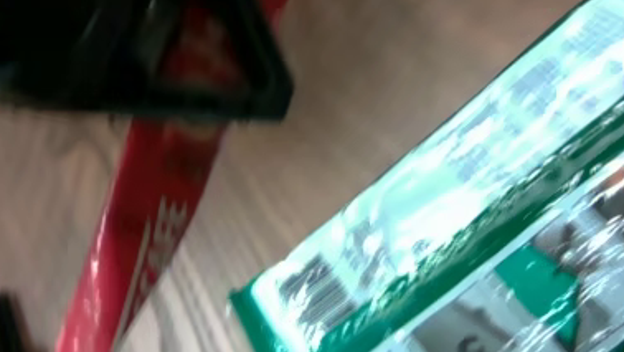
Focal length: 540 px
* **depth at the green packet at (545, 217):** 23.0 centimetres
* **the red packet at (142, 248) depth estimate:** 12.5 centimetres
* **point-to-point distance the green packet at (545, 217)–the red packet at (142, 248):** 17.7 centimetres
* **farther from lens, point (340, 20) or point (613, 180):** Point (340, 20)
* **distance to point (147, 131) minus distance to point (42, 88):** 4.2 centimetres
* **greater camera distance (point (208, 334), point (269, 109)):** Point (208, 334)
